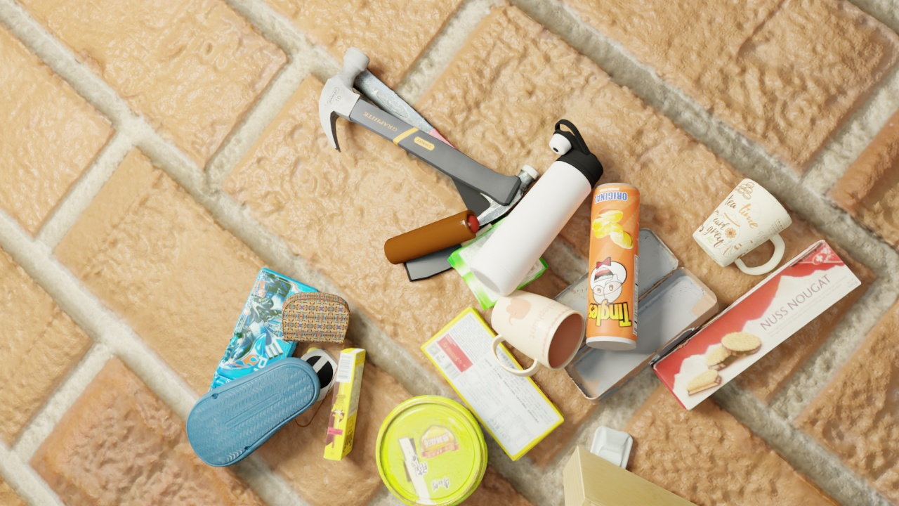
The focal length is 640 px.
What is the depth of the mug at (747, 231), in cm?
84.7
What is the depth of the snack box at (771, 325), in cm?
84.2
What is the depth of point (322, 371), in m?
0.93
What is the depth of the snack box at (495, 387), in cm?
89.0
